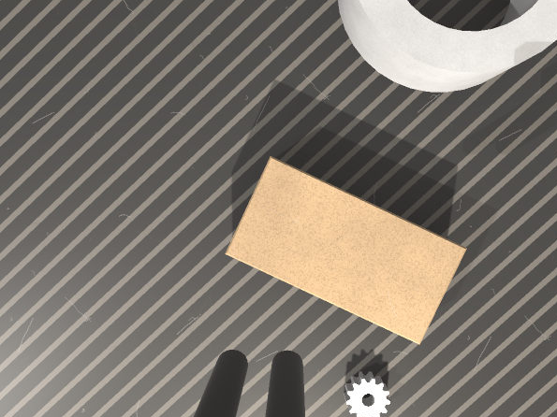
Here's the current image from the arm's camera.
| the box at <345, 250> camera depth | 24 cm |
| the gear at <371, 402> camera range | 27 cm |
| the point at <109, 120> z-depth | 28 cm |
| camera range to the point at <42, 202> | 28 cm |
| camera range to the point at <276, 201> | 24 cm |
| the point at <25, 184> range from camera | 28 cm |
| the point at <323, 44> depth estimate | 27 cm |
